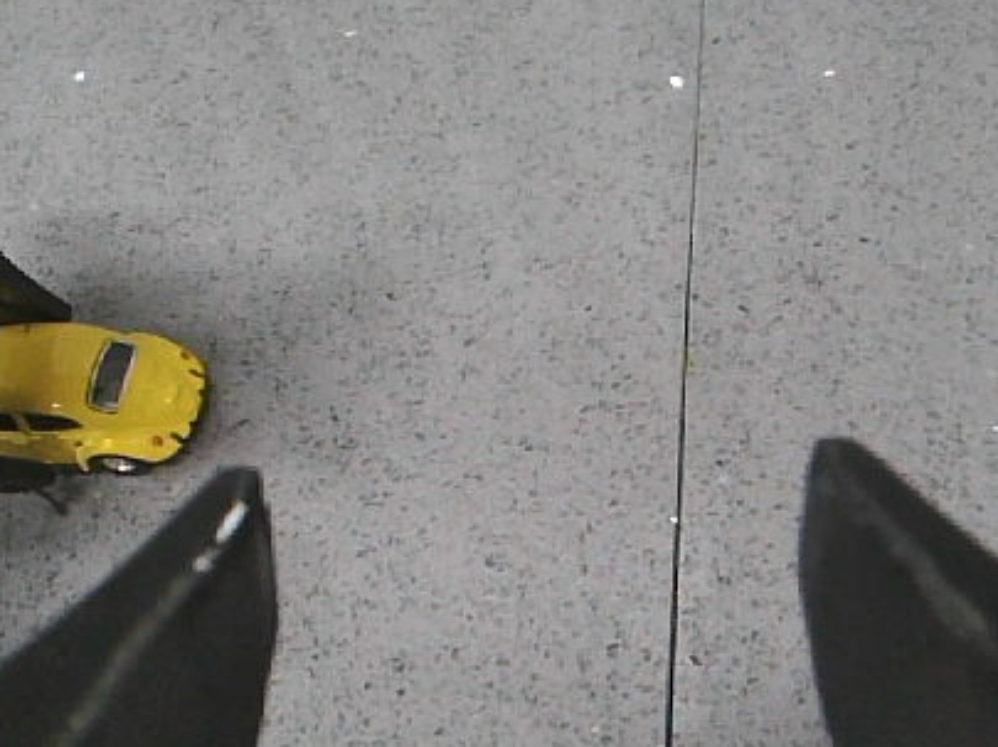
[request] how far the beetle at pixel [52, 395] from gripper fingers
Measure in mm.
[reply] 319 mm away.
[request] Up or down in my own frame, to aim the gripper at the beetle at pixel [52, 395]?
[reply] Go down.
